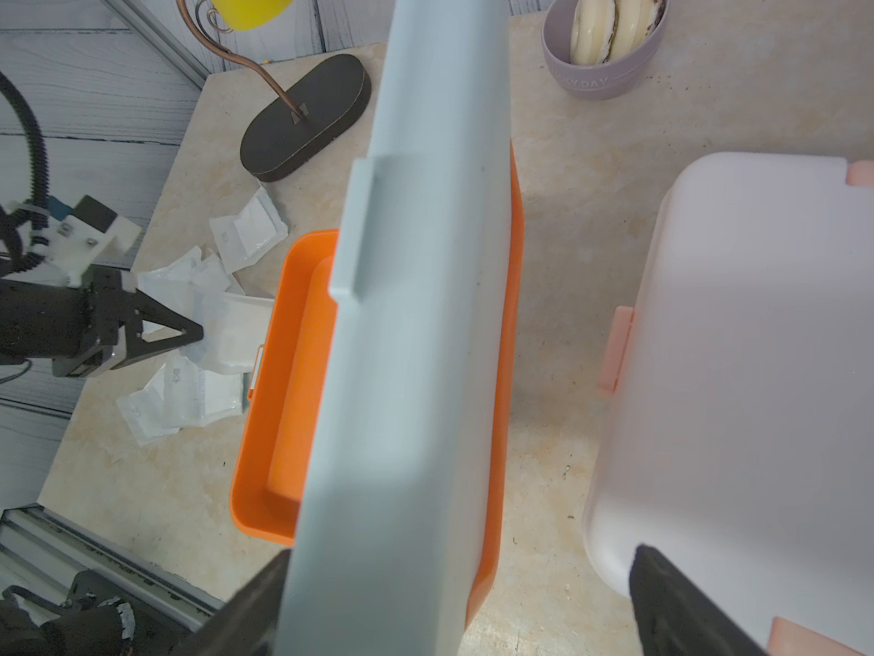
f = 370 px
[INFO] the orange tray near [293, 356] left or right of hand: left
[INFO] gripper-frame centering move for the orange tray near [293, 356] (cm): left: 14.5, down: 5.8
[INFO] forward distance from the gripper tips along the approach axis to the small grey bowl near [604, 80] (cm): 35.7
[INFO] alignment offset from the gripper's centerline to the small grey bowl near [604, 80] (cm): right: 12.4, up: 13.5
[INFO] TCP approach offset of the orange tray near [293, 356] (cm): 20.1
